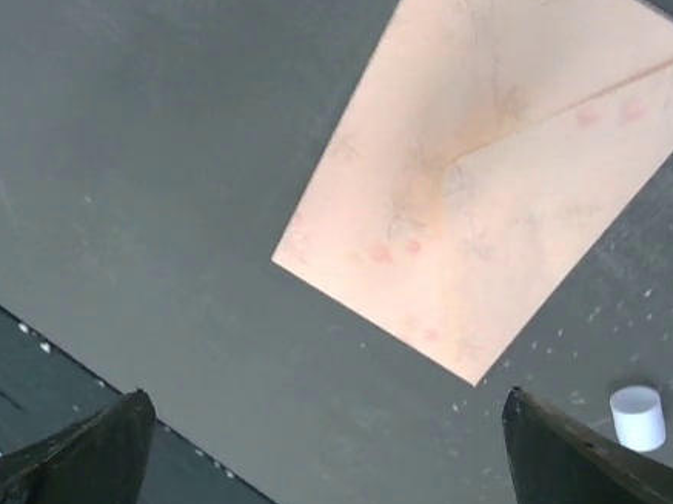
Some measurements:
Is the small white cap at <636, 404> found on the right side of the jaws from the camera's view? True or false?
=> True
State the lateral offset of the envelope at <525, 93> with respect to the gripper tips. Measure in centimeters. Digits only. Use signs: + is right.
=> +7.1
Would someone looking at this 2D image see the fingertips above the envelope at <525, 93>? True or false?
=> False
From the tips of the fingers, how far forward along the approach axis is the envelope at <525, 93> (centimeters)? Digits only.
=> 12.4
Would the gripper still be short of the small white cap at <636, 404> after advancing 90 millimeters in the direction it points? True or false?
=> False
